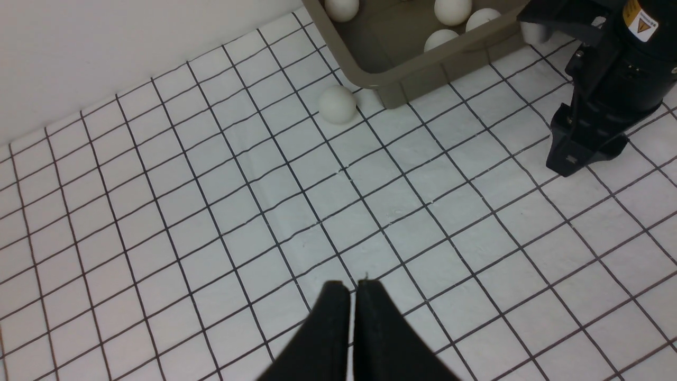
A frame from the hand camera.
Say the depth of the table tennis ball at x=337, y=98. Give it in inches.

19 inches

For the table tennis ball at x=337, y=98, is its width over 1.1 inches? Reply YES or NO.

YES

